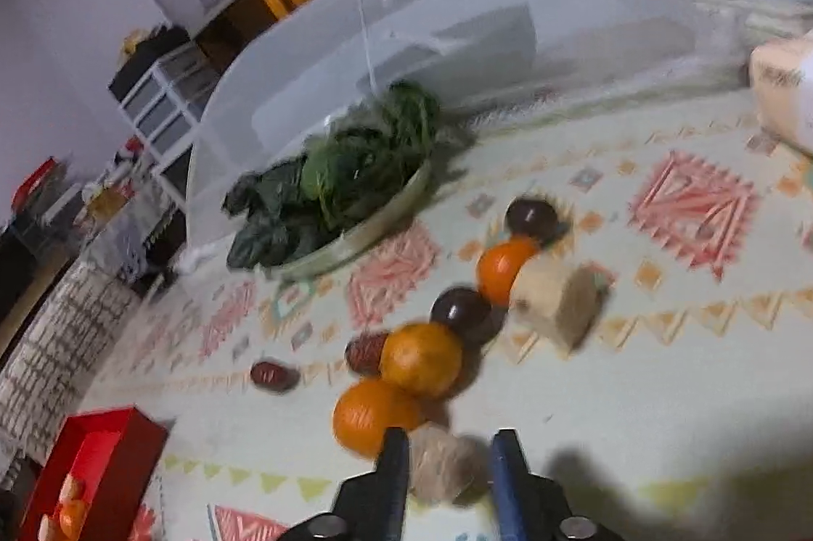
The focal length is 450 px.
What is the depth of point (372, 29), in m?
0.365
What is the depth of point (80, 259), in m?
1.106
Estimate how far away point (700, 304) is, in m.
0.158
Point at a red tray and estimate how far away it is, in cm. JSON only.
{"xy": [115, 468], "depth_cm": 24.0}
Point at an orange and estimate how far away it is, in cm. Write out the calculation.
Pixel: (373, 406)
Edge pixels: (338, 441), (404, 391)
Apparent size = √((404 − 338)² + (441 − 391)²) = 83 px
Actual size ≈ 3.2 cm
Distance from the camera = focal length × actual size / apparent size = 450 × 3.2 / 83 = 17.3 cm
